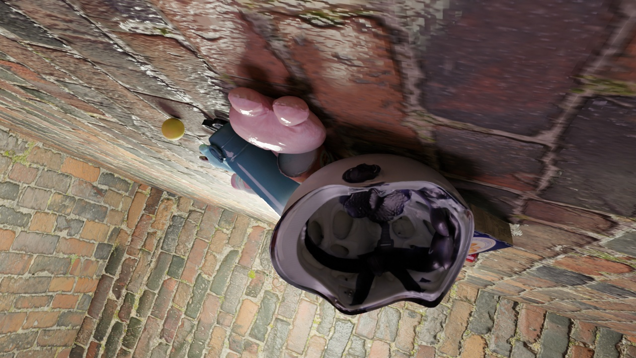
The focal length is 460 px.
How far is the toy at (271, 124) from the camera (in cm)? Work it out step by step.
Endpoints: (229, 115), (326, 132)
True size ~ 11.6 cm
Apparent size = sqrt((326 - 229)**2 + (132 - 115)**2) = 98 px
Distance from the camera = focal length * true size / apparent size = 460 * 11.6 / 98 = 54.4 cm
